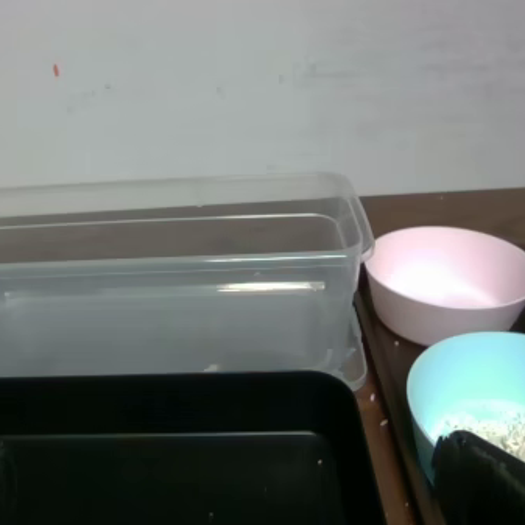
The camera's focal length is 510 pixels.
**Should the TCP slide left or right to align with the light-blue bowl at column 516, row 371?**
right

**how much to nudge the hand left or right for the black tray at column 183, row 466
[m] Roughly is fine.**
left by 0.02 metres

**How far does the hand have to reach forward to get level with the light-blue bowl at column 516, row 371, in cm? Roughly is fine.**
17 centimetres

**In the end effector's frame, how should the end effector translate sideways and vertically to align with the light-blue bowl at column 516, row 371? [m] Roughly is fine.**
right by 0.17 metres, down by 0.11 metres

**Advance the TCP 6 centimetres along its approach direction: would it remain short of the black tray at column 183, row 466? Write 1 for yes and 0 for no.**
1

